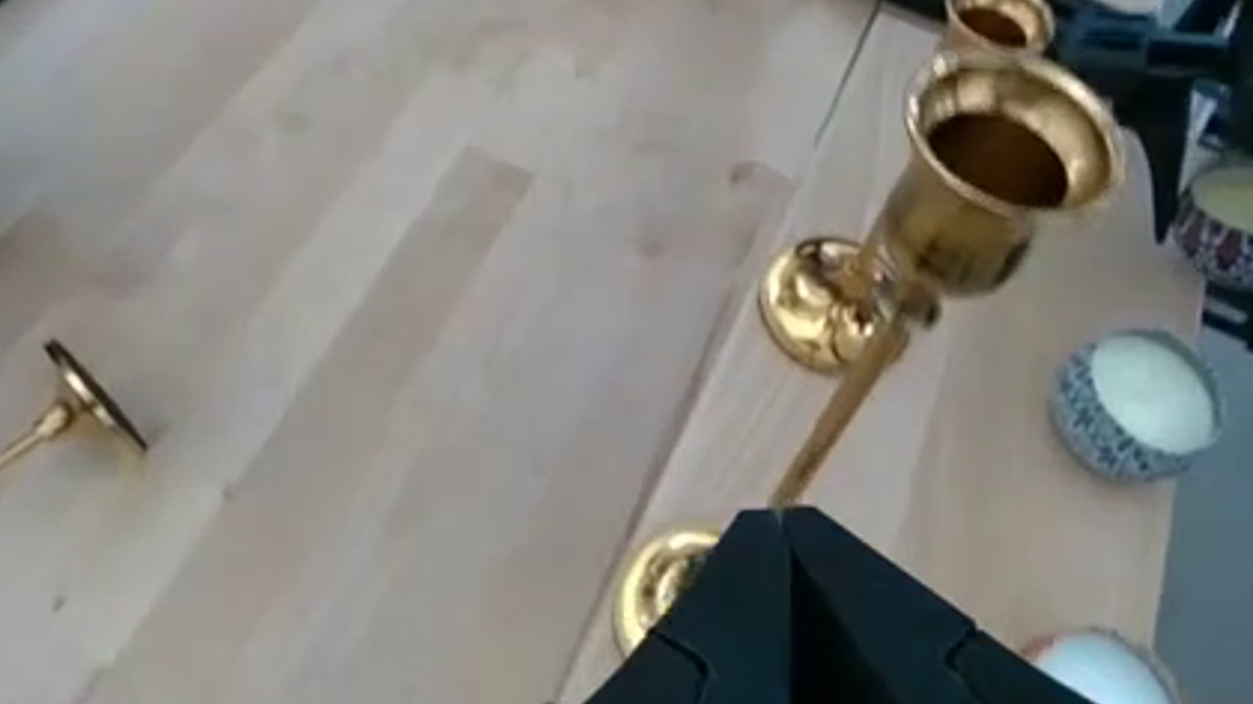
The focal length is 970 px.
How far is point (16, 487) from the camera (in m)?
0.460
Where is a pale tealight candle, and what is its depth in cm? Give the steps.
Location: (1153, 392)
Edge pixels: (1102, 341), (1207, 447)
Size in the image = sqrt((1207 - 1102)**2 + (447 - 341)**2) = 149 px
Physical size ~ 5.9 cm
Distance = focal length * physical size / size in the image = 970 * 5.9 / 149 = 38.4 cm
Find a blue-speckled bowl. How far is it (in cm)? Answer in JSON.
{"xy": [1099, 440], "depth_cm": 37.6}
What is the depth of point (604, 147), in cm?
62.5
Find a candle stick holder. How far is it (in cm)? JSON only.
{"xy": [1012, 165], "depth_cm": 14.2}
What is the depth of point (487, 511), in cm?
49.6
